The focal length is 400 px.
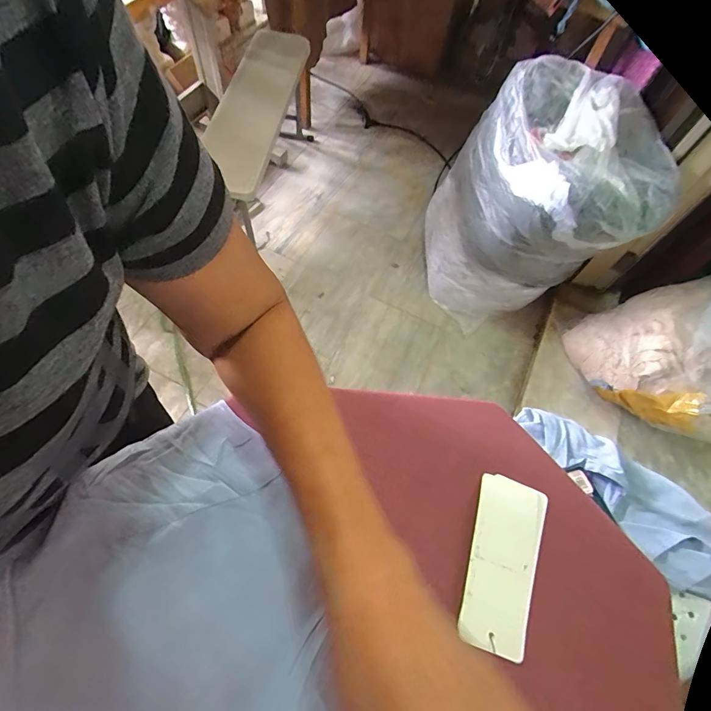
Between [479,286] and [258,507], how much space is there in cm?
120.6

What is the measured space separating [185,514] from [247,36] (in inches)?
91.47

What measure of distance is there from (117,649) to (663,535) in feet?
2.063

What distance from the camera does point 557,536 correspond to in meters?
0.329

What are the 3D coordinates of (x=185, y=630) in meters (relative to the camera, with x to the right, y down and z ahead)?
(-0.114, 0.184, 0.266)

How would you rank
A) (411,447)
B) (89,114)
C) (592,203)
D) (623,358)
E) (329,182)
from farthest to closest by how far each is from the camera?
(329,182), (623,358), (592,203), (411,447), (89,114)

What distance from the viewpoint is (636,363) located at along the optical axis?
107.6 centimetres

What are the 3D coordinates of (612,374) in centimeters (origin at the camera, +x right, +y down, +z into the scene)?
(75.0, 5.4, 116.0)

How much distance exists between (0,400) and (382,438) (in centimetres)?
25.6

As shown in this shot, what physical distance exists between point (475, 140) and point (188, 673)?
1317 mm

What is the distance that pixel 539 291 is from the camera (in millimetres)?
1380

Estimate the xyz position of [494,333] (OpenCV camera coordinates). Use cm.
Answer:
(50.7, -7.9, 145.3)

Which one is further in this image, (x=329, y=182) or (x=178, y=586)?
(x=329, y=182)

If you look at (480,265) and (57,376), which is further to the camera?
(480,265)

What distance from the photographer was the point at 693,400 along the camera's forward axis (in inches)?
38.59

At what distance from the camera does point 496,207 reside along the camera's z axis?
3.634ft

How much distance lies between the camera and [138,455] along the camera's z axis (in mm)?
322

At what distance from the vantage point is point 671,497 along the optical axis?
1.814ft

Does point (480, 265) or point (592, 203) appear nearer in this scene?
point (592, 203)

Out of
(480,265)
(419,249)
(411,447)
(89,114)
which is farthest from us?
(419,249)

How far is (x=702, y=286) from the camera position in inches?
42.40

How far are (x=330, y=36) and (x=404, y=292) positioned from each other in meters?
1.585

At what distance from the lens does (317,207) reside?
1.581 m
